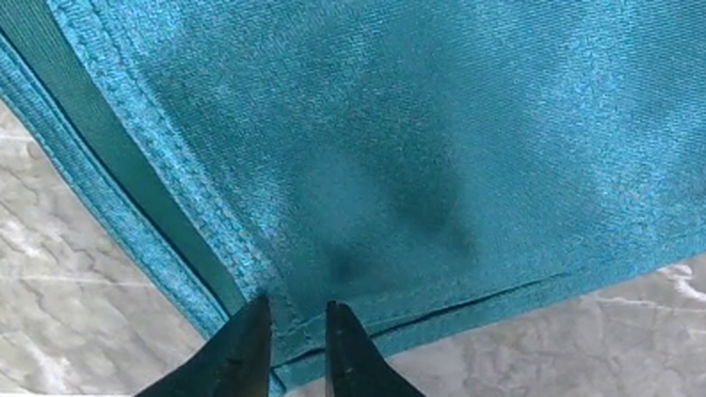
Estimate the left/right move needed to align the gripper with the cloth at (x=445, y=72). right: 2.7 cm
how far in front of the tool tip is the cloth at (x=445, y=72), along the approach 1.9 cm
